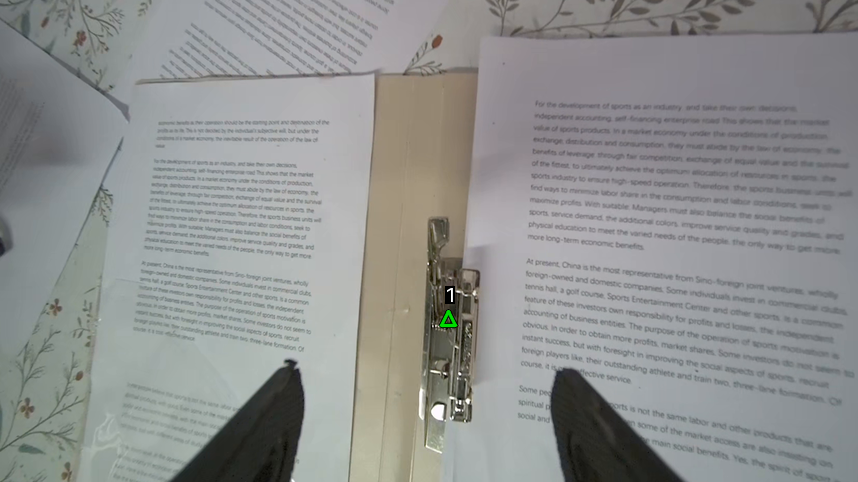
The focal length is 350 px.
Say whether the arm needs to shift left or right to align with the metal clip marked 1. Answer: Right
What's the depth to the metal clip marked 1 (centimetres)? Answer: Approximately 19.7 centimeters
